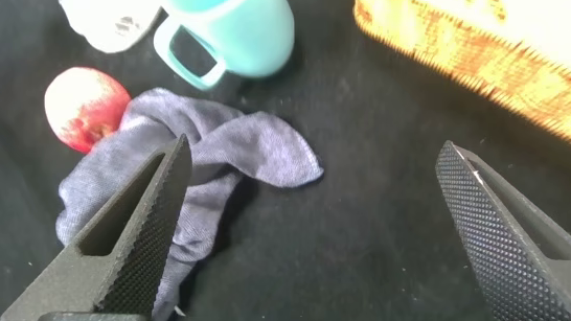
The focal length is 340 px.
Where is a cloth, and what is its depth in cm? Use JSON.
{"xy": [207, 164], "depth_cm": 25.6}
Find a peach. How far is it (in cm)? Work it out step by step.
Pixel: (84, 107)
Edges: (55, 133), (112, 77)
Apparent span = √((112 − 55)² + (133 − 77)²) = 80 px
Actual span ≈ 6.6 cm
Depth = focal length × actual span ÷ apparent span = 340 × 6.6 ÷ 80 = 28.1 cm
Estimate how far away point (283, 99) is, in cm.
28.6
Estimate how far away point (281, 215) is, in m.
0.263
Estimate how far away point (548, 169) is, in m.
0.220
